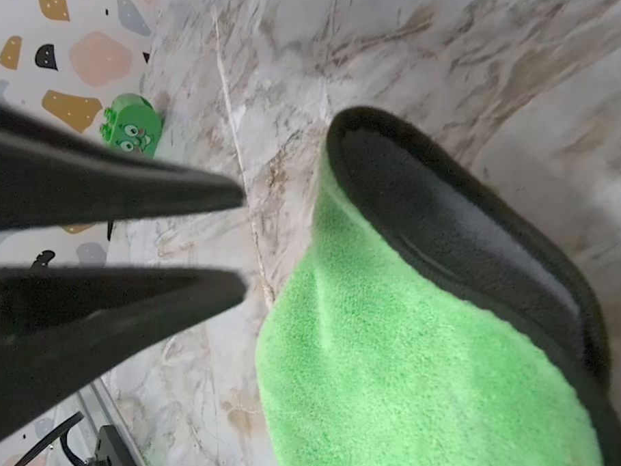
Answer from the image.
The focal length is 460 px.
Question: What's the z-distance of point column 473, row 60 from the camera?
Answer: The depth is 20 centimetres.

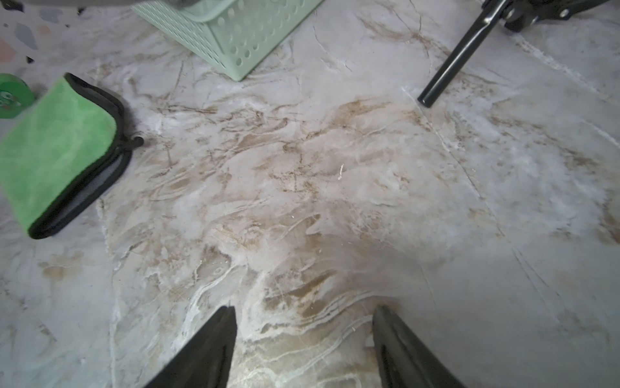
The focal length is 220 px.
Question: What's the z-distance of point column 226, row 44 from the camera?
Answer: The depth is 24 centimetres.

